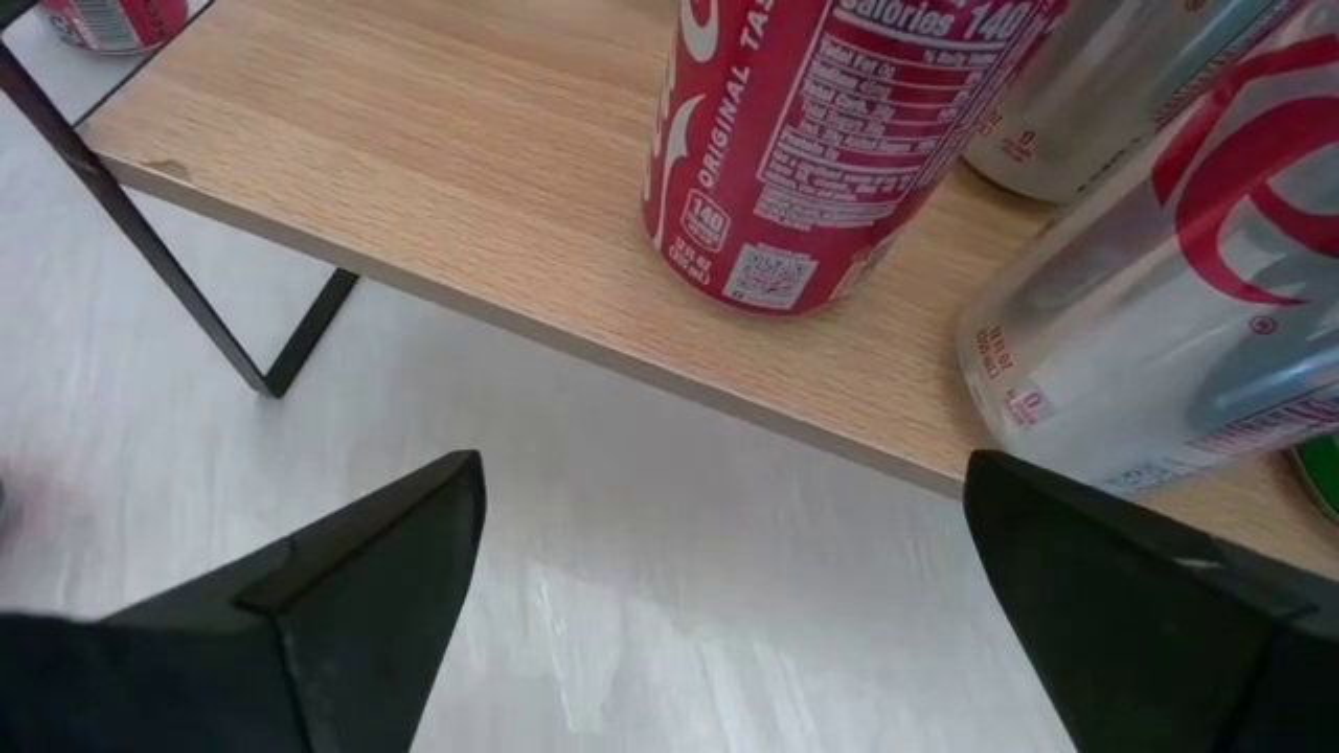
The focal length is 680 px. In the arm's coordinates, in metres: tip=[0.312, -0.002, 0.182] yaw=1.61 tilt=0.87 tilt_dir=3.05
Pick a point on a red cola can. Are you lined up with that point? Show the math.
Red cola can: at (829, 95)
Where the gripper would land, going straight down: (624, 643)
Offset right in the image ≈ 0.012 m
Offset up in the image ≈ 0.062 m
Image right, in the arm's axes = (cos(yaw), sin(yaw)) = (cos(1.61), sin(1.61)) = (-0.039, 0.999)
Image up, in the arm's axes = (-sin(yaw), cos(yaw)) = (-0.999, -0.039)
Move = offset right × image right + offset up × image up = 0.012 × (-0.039, 0.999) + 0.062 × (-0.999, -0.039) = (-0.062, 0.010) m
New position = tip + move = (0.312, -0.002) + (-0.062, 0.010) = (0.250, 0.008) m
Length of the move = √((-0.062)² + 0.010²) = 0.063 m
Lined up (within 0.02 m)? 0.063 ≥ 0.02, so no
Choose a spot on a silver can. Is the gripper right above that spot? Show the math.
Silver can: at (1137, 53)
Where the gripper would land, going straight down: (624, 643)
Offset right in the image ≈ 0.104 m
Offset up in the image ≈ 0.114 m
Image right, in the arm's axes = (cos(yaw), sin(yaw)) = (cos(1.61), sin(1.61)) = (-0.039, 0.999)
Image up, in the arm's axes = (-sin(yaw), cos(yaw)) = (-0.999, -0.039)
Move = offset right × image right + offset up × image up = 0.104 × (-0.039, 0.999) + 0.114 × (-0.999, -0.039) = (-0.118, 0.099) m
New position = tip + move = (0.312, -0.002) + (-0.118, 0.099) = (0.194, 0.097) m
Length of the move = √((-0.118)² + 0.099²) = 0.154 m
Lined up (within 0.02 m)? 0.154 ≥ 0.02, so no
